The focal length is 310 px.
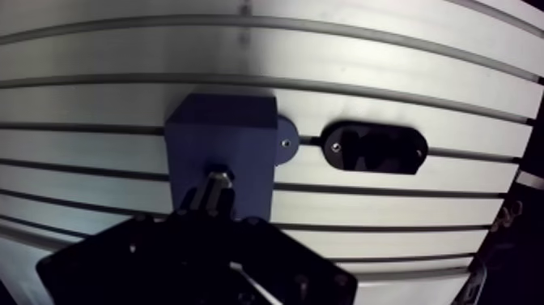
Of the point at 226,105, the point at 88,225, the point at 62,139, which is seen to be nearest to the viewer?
the point at 226,105

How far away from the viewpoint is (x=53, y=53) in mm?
231

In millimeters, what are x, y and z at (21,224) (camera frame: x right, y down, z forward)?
(-359, 92, 337)

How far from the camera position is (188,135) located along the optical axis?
0.198 m

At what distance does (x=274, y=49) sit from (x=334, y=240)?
8.31 inches

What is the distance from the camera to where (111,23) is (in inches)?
8.98

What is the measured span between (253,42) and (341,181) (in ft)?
0.499

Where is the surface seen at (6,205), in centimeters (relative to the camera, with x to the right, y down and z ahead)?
(-37.5, 6.4, 32.2)

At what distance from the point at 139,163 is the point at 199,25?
144 millimetres

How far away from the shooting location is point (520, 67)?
0.754 feet

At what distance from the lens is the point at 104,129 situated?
275mm

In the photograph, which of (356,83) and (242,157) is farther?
(356,83)

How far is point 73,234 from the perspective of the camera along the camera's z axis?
13.41 inches

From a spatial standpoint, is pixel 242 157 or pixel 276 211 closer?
pixel 242 157

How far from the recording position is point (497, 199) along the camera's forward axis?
0.307 meters

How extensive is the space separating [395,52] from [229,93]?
0.476ft

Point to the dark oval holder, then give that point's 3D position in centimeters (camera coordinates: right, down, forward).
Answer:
[374, 148], at (9.2, -1.1, 26.1)

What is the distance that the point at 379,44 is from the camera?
232mm
